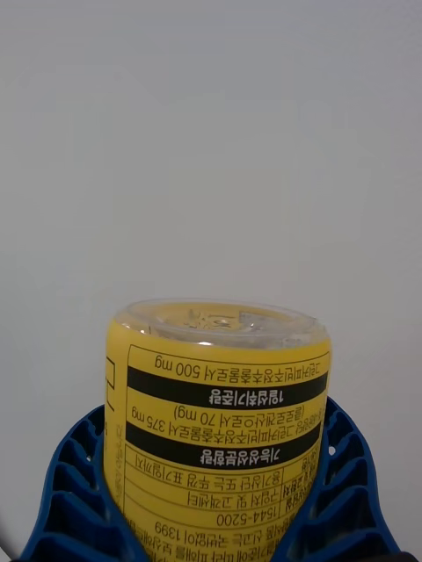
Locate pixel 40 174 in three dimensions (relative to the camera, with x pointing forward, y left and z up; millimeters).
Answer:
(340, 165, 108)

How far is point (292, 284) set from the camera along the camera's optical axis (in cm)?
23.4

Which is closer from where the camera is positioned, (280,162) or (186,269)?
(280,162)

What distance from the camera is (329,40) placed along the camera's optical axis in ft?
0.717

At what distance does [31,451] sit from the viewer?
0.380 metres

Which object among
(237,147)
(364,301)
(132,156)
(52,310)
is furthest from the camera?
(52,310)

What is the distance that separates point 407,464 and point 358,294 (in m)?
0.105

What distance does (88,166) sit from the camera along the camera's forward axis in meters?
0.313

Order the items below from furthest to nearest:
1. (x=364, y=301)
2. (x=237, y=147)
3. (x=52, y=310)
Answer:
(x=52, y=310), (x=237, y=147), (x=364, y=301)

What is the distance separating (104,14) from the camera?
0.984 ft

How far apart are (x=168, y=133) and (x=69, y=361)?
9.16 inches

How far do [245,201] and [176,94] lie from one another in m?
0.108

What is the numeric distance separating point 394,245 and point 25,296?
343 millimetres

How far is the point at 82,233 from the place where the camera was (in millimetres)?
320

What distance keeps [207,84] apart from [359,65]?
10.5 cm

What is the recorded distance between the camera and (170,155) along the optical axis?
0.895 feet

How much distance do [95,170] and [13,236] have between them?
0.417 feet

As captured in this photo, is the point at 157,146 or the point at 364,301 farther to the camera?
the point at 157,146

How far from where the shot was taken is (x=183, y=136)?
0.267 m

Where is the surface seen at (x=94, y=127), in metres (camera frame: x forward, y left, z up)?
(0.308, 0.101, 0.140)

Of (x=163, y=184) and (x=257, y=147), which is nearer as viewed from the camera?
(x=257, y=147)

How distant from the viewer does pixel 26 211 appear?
1.151 ft

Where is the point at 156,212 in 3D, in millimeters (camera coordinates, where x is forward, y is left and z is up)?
(281, 41, 57)
